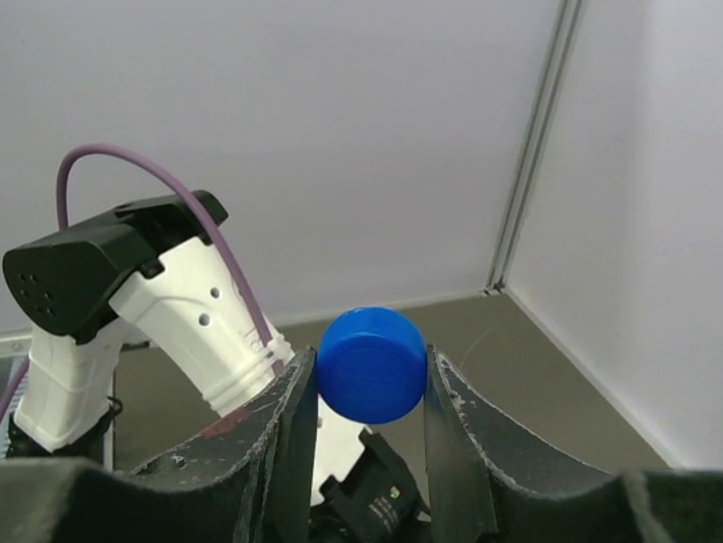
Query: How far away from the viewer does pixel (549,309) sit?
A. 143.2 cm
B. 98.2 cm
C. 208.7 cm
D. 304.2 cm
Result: B. 98.2 cm
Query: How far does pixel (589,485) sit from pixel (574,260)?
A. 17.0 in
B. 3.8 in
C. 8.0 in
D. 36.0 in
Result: D. 36.0 in
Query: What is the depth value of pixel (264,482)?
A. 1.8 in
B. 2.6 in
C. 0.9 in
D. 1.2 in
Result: B. 2.6 in
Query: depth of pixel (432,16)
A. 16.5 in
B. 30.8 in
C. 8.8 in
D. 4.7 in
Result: B. 30.8 in
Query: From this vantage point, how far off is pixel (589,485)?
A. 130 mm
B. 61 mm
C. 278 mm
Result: B. 61 mm
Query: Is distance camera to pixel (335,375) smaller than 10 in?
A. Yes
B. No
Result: A. Yes
